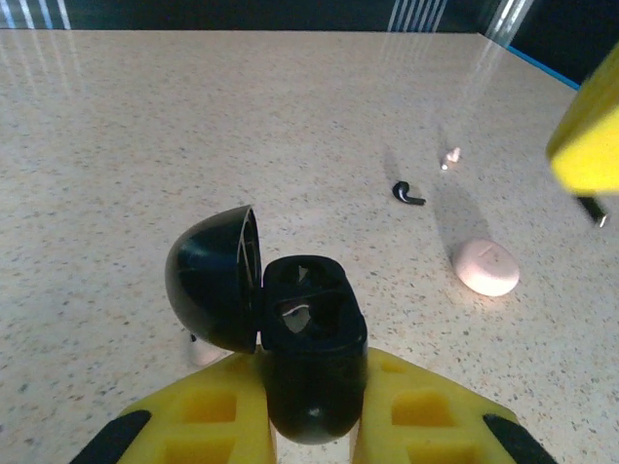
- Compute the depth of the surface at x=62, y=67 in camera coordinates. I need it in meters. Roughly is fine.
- 0.40 m
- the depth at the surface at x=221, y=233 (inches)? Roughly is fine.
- 3 in
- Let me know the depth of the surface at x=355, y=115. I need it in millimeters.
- 439 mm
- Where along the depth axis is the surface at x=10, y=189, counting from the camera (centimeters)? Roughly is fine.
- 27 cm
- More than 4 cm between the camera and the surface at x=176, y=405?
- yes
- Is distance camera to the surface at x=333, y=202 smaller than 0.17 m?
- no
